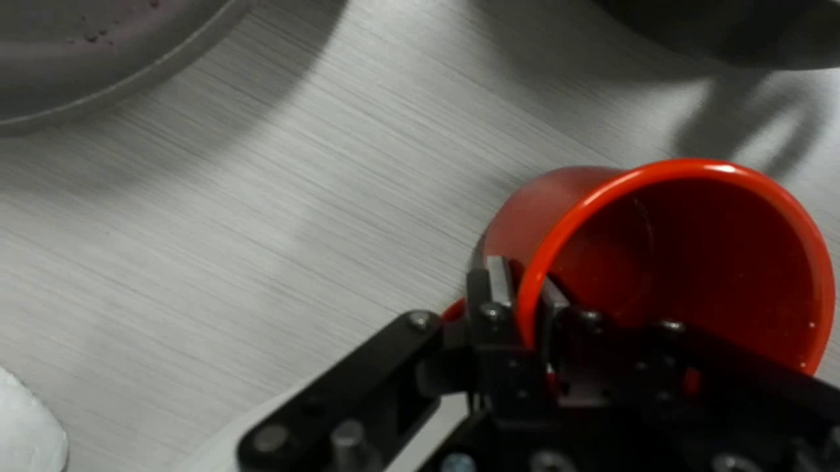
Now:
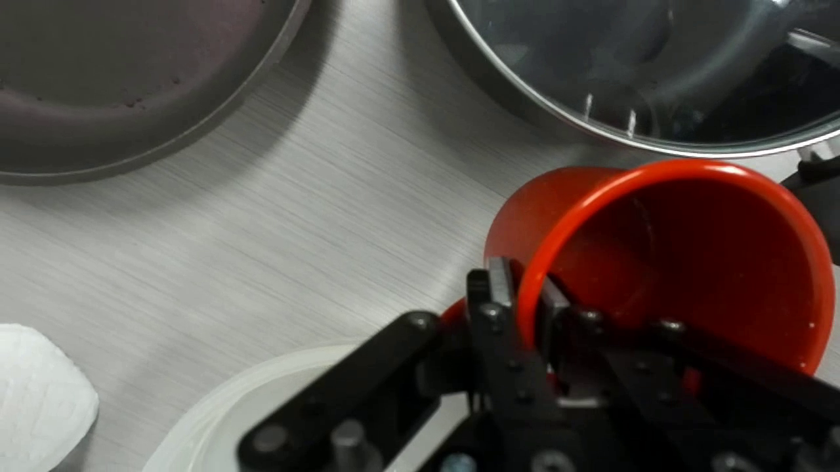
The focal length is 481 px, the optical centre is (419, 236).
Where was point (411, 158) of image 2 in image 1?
[477, 106]
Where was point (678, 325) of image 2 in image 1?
on the gripper
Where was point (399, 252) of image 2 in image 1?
[461, 233]
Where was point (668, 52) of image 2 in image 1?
out of view
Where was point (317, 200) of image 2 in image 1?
[350, 166]
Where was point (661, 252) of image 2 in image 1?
moved
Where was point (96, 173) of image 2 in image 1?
[36, 123]
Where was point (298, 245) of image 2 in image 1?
[325, 228]
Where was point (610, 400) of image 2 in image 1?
on the gripper
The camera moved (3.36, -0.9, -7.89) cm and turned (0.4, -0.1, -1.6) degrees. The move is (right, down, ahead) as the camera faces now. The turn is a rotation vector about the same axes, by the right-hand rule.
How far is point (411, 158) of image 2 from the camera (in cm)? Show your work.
Match in image 1: (477, 106)
Lens distortion: small
With the camera's turn undone = (477, 106) rotated by (-0.4, 0.1, 1.6) degrees = (481, 111)
Parallax in x = 481 - 411 = 70 px
Pixels from centre = 481 - 419 = 62 px
Depth = (focal length * move right - pixels from centre * move ahead) / parallax = (481 * 3.36 - 62 * (-7.89)) / 70 = (1616.16 - (-489.18)) / 70 = 2105.34 / 70 = 30.1 cm
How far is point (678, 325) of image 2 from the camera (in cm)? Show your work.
Match in image 1: it moves with the camera, so can't triangulate
Estimated depth ~ 12.1 cm
